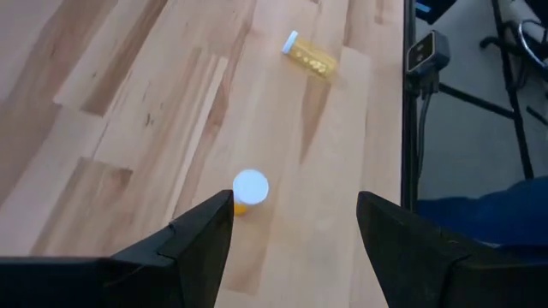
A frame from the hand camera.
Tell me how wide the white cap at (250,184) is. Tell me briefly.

Best guess: 2.6 centimetres.

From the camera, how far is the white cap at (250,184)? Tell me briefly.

20.3 centimetres from the camera.

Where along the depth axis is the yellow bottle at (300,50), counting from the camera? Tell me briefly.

The camera is 34.5 centimetres from the yellow bottle at (300,50).

